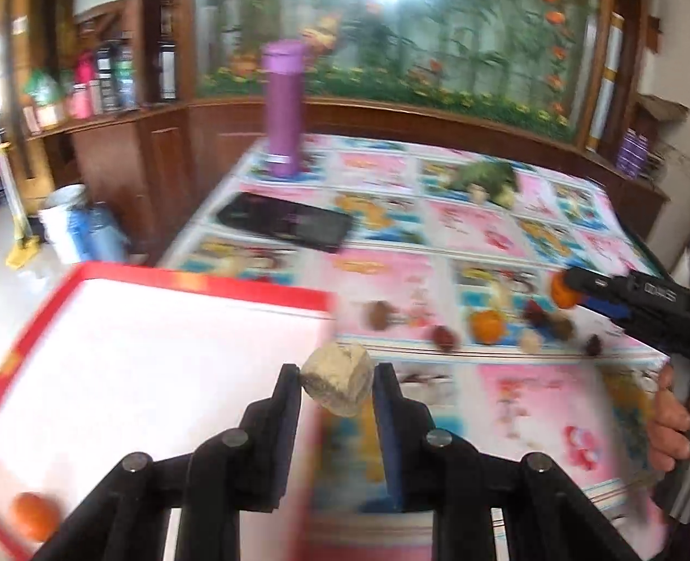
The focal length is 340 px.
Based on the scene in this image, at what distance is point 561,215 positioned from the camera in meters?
0.534

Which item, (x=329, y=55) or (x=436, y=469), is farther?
(x=329, y=55)

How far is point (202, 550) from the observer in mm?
40

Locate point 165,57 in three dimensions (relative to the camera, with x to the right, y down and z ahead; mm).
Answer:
(-805, -1018, 1118)

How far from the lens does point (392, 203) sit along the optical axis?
0.475m

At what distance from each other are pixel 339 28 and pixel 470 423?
1.398m

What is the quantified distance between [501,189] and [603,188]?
4.015 ft

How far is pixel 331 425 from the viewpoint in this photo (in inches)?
8.51

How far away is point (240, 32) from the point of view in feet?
3.535

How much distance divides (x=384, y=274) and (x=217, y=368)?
194mm

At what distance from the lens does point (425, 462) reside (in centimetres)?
7.1

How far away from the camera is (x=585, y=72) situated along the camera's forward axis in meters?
1.025

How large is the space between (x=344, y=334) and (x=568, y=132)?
156.9 cm

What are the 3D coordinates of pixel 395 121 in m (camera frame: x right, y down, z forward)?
(0.203, -0.626, 1.218)

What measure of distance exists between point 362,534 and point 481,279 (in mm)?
288

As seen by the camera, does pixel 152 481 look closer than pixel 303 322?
Yes

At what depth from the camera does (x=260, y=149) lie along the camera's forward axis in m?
0.583

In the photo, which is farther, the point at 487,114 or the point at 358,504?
the point at 487,114

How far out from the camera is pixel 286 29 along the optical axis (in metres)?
1.068

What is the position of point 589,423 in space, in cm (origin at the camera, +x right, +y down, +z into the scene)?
(21.5, 12.2, 21.7)

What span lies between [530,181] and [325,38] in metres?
0.994

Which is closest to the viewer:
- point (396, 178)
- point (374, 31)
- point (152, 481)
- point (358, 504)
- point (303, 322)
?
point (152, 481)

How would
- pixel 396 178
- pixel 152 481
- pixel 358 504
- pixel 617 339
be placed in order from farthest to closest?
1. pixel 396 178
2. pixel 617 339
3. pixel 358 504
4. pixel 152 481
